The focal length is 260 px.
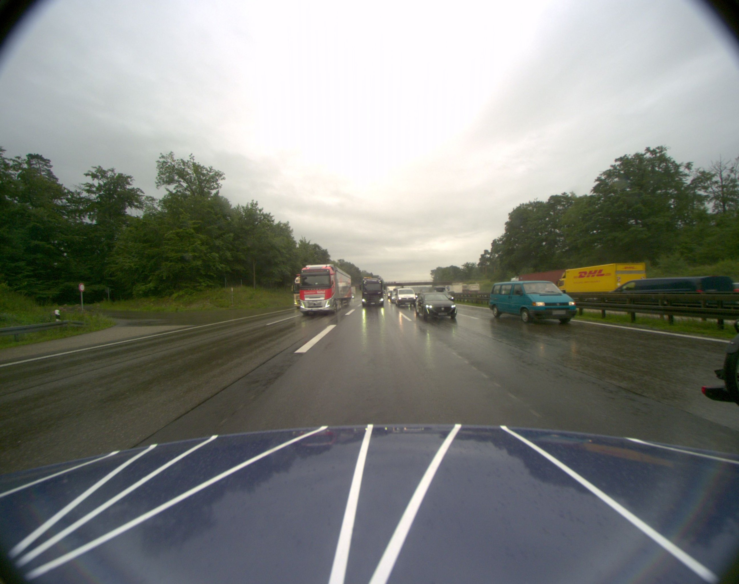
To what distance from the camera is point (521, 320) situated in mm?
11632

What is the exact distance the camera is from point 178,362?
687 cm

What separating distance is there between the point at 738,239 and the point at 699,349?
2134 inches

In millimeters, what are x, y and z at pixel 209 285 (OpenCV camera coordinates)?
(-20791, -1279, 33489)

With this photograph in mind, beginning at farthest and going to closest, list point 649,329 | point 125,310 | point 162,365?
point 125,310, point 649,329, point 162,365

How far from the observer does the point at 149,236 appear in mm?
33738

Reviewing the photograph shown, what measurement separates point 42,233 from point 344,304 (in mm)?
49721

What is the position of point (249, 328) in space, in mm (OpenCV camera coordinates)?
(-6488, 1773, 13849)

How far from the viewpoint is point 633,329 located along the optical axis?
9610mm

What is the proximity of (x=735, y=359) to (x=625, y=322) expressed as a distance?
11694 mm

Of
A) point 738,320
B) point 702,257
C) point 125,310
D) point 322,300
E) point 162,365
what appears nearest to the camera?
point 738,320

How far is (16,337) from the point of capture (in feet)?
34.9

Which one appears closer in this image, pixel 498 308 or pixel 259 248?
pixel 498 308

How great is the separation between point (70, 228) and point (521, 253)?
333 feet

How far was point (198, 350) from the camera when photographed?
8329mm

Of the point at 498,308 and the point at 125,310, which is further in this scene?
the point at 125,310

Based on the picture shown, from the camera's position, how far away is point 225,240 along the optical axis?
35.4 m

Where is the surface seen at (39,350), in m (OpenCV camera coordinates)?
(-12.75, 2.11, 9.98)

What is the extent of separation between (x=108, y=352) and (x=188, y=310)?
22.7 meters

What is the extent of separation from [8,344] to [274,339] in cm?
1141

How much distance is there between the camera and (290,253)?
51.9 metres

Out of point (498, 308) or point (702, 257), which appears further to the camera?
point (702, 257)

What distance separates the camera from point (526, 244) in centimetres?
7376
